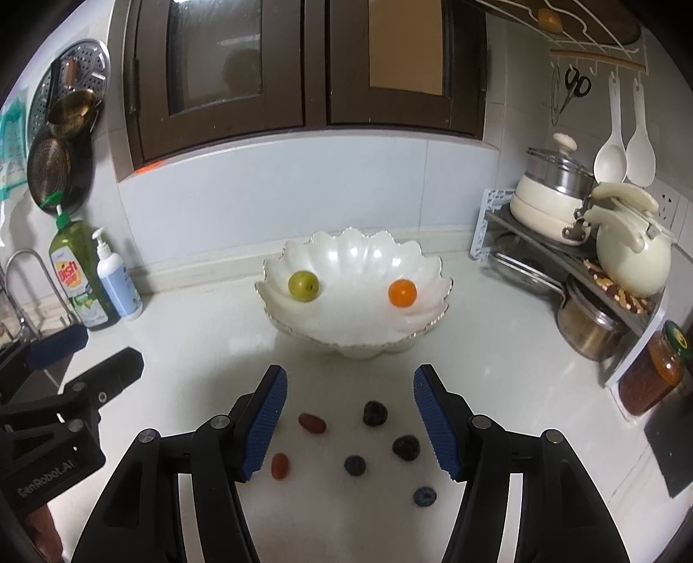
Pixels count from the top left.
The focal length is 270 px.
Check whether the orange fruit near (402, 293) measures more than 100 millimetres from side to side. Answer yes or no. no
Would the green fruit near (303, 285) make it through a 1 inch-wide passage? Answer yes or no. no
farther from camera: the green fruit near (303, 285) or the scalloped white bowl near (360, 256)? the scalloped white bowl
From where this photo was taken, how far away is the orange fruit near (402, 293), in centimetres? 39.9 centimetres
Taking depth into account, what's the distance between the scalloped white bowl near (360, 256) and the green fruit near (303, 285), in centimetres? 13.7 centimetres
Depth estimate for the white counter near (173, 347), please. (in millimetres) 354 millimetres
